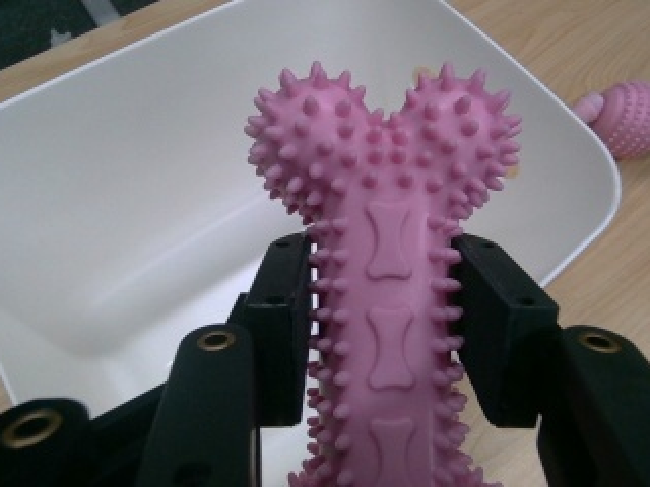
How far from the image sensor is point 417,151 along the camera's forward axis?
8.0 centimetres

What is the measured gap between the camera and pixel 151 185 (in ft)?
0.849

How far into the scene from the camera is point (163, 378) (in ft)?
0.887

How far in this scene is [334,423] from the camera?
7.4cm

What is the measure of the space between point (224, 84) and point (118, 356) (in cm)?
17.6

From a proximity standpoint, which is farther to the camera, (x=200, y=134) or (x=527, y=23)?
(x=527, y=23)

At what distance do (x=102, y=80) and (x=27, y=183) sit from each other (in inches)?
2.46

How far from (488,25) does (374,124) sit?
0.406 m

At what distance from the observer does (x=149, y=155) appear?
241 mm

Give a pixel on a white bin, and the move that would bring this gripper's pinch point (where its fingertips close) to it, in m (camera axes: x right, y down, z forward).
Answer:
(90, 203), offset (-0.140, -0.028, 0.128)

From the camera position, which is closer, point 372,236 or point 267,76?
point 372,236

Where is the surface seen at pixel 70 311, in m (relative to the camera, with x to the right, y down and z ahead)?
(-0.154, 0.041, 0.268)

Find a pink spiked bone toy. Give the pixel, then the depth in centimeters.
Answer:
(384, 295), 7.6 centimeters

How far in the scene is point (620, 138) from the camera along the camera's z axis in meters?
0.318

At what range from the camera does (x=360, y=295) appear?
0.077 meters

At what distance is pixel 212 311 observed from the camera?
288 millimetres

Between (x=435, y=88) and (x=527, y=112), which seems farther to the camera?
(x=527, y=112)

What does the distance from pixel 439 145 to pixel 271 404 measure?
55mm

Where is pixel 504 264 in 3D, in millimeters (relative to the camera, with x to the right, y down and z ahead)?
(34, 4, 82)
